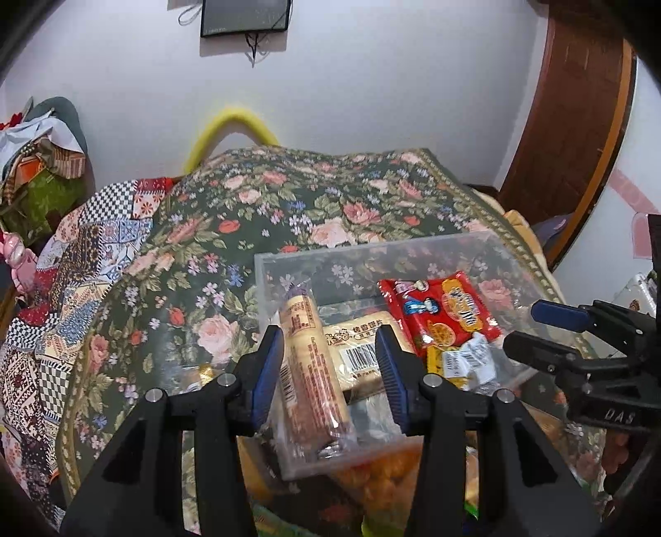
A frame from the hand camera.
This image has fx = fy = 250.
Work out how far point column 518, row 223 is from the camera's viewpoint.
15.8 inches
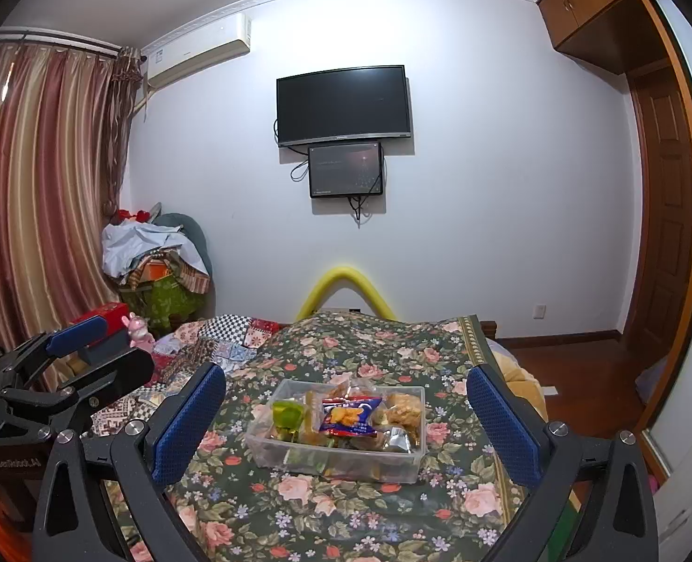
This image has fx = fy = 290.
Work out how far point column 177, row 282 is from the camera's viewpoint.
61.1 inches
